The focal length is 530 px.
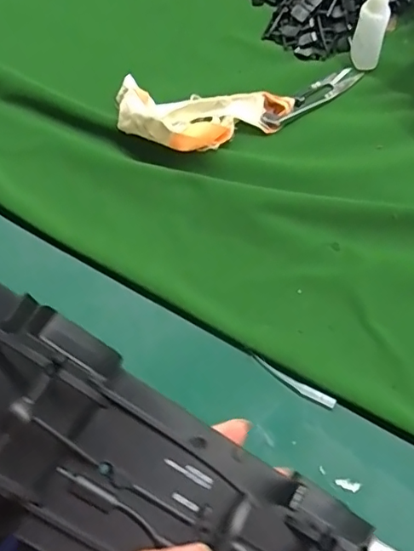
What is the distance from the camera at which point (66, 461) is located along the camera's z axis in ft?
0.633

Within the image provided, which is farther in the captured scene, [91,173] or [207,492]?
[91,173]

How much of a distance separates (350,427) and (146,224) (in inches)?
7.57

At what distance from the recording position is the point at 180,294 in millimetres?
356

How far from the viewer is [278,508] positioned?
0.210 meters

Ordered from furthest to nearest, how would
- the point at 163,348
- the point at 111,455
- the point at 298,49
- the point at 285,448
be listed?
1. the point at 298,49
2. the point at 163,348
3. the point at 285,448
4. the point at 111,455

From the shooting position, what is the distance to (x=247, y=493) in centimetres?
20.5

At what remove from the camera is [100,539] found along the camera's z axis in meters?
0.189

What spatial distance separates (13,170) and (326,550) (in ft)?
1.106

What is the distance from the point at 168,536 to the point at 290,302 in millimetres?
187

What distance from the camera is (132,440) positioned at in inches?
7.87

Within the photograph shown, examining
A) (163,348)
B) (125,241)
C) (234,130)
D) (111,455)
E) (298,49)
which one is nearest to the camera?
(111,455)

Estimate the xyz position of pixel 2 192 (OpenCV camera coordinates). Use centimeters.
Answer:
(-15.1, -6.1, 39.7)

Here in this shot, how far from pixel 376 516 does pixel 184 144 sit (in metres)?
0.275

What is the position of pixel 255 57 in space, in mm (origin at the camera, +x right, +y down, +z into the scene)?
(44, -196, 481)

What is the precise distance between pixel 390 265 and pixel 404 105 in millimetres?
158

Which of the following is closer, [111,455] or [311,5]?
[111,455]

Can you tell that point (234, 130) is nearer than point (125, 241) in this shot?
No

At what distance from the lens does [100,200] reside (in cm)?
38.9

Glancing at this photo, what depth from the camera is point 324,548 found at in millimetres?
203

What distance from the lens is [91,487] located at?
0.628 feet

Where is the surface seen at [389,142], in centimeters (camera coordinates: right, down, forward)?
(14.2, -10.4, 41.4)
